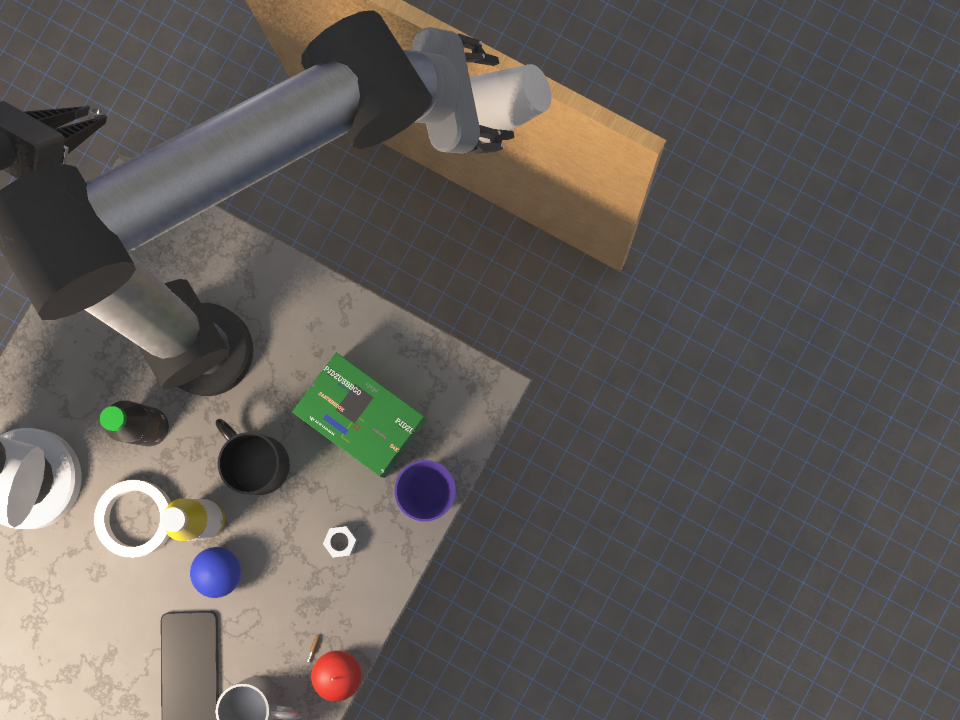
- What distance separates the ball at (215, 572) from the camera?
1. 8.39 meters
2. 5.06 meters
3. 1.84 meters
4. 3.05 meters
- 3
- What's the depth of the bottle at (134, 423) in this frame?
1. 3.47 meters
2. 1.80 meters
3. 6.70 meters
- 2
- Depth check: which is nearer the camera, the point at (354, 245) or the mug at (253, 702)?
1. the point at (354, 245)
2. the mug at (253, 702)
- 2
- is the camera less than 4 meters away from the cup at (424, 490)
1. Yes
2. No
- 1
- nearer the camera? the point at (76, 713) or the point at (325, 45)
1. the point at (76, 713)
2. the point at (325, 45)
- 2
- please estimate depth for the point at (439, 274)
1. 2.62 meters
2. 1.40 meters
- 1
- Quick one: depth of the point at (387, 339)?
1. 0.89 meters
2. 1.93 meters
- 2
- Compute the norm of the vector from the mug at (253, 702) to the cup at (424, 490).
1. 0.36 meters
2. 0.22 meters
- 1
